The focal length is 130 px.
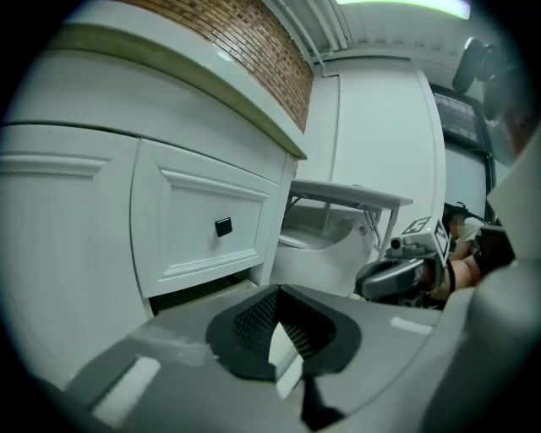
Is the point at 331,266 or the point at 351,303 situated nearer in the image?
the point at 351,303

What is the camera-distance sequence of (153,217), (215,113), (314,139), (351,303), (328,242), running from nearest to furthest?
1. (351,303)
2. (153,217)
3. (215,113)
4. (328,242)
5. (314,139)

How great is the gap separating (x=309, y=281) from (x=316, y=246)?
0.184 metres

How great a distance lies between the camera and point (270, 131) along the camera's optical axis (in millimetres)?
235

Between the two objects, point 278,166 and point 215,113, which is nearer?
point 215,113

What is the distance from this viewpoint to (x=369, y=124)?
85.8 cm

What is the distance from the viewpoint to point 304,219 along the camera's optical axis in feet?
3.751

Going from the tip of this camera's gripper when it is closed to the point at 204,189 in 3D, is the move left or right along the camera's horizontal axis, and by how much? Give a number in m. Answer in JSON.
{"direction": "left", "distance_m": 0.110}

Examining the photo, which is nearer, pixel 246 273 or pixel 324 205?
pixel 246 273

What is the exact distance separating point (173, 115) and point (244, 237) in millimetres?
248

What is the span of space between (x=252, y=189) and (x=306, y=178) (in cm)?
105.2

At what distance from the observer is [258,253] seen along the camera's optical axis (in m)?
0.329

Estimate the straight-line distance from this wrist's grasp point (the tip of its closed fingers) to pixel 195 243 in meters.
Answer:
0.155

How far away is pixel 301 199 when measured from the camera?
1.145 meters

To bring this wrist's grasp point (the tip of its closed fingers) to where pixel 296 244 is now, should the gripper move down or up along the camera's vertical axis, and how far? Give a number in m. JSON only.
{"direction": "down", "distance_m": 0.079}

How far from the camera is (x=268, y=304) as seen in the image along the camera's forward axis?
8.6 cm

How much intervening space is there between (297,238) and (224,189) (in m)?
0.550

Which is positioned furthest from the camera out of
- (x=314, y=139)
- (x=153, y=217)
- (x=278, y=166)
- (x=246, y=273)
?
(x=314, y=139)

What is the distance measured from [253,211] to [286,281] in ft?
1.714

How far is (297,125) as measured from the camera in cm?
105.3

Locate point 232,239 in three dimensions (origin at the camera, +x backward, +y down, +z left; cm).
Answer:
(-25.2, 4.4, 8.1)

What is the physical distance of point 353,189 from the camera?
1.494ft

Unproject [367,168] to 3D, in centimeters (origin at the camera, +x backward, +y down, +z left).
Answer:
(-90.7, -42.7, -81.3)

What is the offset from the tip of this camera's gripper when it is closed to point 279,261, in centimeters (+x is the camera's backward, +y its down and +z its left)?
(-55.1, 17.9, -2.9)

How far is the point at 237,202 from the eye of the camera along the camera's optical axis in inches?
9.33

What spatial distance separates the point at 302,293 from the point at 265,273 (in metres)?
0.316

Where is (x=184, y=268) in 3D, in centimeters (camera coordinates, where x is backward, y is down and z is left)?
(-17.7, 8.2, 14.3)
